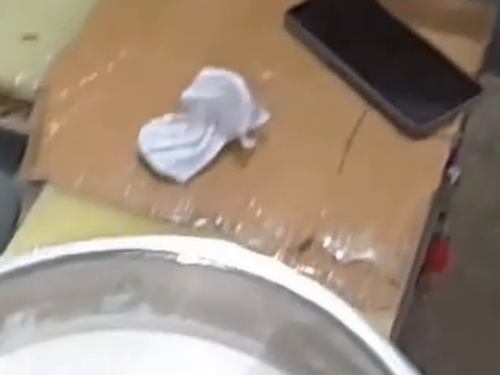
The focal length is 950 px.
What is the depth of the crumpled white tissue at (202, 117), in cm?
70.5
